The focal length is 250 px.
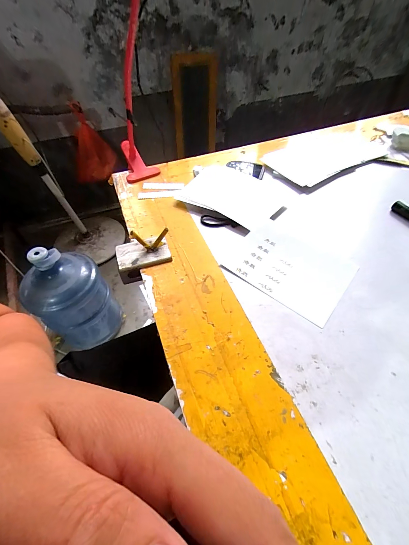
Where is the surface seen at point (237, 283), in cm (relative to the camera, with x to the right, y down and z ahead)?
(4.7, 1.5, 35.4)

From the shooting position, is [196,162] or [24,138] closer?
[196,162]

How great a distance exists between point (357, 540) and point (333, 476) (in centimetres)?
4.0

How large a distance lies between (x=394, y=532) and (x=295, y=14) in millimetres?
1689

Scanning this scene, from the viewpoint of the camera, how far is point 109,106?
124.0cm

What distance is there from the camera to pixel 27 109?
109.4cm

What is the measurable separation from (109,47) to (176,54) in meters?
0.296

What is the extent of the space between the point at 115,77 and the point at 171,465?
1.545m

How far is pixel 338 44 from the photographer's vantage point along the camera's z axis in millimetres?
1318

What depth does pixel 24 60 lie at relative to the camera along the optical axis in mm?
1038

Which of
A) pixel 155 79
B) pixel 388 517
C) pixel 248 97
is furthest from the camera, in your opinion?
pixel 248 97

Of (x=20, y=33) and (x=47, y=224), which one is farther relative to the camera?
(x=47, y=224)

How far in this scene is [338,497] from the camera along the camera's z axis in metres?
0.213

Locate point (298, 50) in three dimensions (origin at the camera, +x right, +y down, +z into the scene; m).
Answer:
(0.484, -1.145, 1.282)

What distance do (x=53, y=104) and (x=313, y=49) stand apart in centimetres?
132.9

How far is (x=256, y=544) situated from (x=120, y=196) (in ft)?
1.692

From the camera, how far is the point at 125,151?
551mm

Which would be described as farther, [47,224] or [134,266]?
[47,224]

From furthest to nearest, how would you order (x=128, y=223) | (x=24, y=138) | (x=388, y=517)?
(x=24, y=138) > (x=128, y=223) > (x=388, y=517)

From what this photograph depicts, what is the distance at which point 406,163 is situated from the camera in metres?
0.520

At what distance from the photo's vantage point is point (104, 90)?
120.5 centimetres

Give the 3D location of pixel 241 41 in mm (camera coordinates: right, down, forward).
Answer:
(178, -1113, 1197)

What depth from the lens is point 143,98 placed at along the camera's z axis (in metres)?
1.283
